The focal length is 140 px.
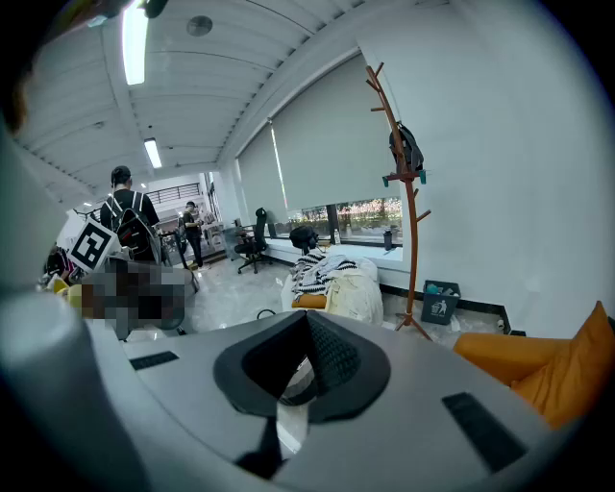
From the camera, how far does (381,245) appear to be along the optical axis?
151.1 cm

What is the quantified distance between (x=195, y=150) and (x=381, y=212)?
4.071 meters

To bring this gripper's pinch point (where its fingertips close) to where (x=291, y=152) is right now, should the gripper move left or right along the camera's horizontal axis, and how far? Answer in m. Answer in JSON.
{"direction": "left", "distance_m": 0.230}

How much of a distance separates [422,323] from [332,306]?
29.69 inches

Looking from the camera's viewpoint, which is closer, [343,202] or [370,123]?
[370,123]

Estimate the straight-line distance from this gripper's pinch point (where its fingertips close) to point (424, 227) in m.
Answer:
1.234

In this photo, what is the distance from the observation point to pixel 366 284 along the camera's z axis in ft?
3.139

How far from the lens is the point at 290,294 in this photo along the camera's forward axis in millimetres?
1262

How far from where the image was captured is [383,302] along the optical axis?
123.1 centimetres

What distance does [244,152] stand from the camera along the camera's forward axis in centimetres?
285.6

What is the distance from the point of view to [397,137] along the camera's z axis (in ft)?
1.786

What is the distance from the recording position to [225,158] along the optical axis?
3.319 metres

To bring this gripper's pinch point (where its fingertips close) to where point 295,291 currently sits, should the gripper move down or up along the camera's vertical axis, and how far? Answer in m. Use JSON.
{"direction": "down", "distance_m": 0.373}

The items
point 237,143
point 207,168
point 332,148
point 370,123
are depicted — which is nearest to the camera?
point 370,123

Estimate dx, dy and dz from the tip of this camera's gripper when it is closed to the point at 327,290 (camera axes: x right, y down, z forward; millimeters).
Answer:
(146, 302, 908)

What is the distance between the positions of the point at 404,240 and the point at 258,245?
2.255 metres

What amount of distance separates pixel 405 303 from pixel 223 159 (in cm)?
487.7

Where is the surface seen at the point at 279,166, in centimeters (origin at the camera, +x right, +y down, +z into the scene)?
(-46.9, -122.3, 219.4)

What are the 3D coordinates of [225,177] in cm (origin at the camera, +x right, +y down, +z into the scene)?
(-233.6, -182.2, 359.5)

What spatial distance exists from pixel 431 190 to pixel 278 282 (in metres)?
1.978

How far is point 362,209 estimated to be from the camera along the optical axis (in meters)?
1.606

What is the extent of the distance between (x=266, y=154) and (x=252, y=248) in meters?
1.705

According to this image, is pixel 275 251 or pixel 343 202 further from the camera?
pixel 275 251

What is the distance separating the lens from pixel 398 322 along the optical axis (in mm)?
963

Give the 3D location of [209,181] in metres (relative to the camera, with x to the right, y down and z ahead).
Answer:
(-3.532, -2.163, 4.387)

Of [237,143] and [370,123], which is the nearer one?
[370,123]

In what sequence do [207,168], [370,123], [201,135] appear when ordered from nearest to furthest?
[370,123], [201,135], [207,168]
